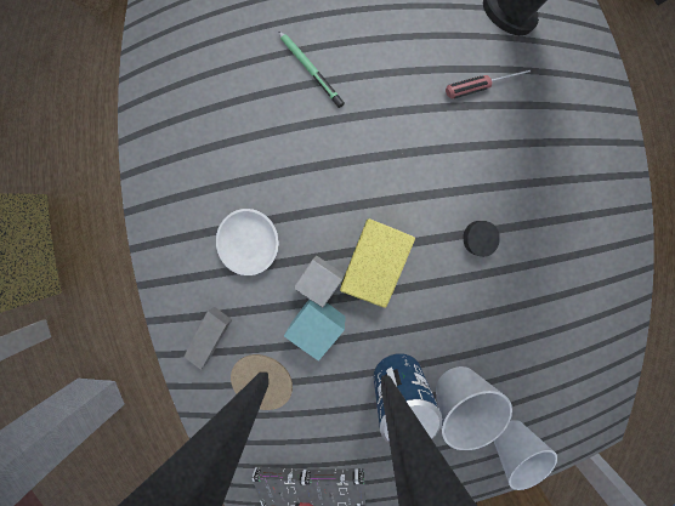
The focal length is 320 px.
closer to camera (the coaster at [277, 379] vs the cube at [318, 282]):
the cube
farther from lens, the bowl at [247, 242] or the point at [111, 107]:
the point at [111, 107]
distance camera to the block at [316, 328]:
348 millimeters
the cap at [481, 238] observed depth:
359 millimeters
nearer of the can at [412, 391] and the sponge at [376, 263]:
the can
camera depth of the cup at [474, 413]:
370 millimeters
